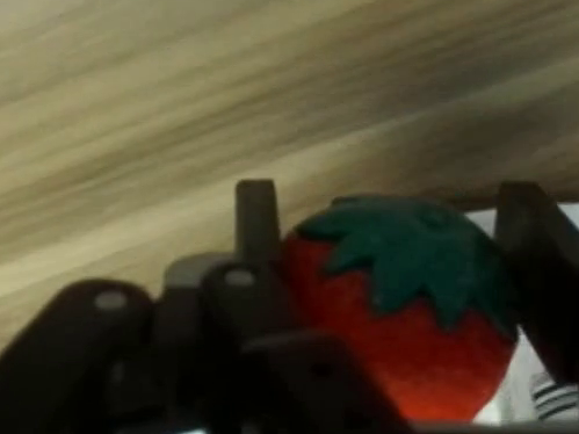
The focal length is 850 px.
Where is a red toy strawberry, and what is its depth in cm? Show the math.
Position in the image: (389, 261)
Endpoints: (327, 209), (500, 379)
Span in pixels = sqrt((500 - 327)^2 + (379 - 209)^2) = 243 px
True span: about 4.2 cm
Depth = focal length * true span / span in pixels = 850 * 4.2 / 243 = 14.7 cm
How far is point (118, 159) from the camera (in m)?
0.242
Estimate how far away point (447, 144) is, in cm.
22.3
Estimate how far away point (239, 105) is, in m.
0.228
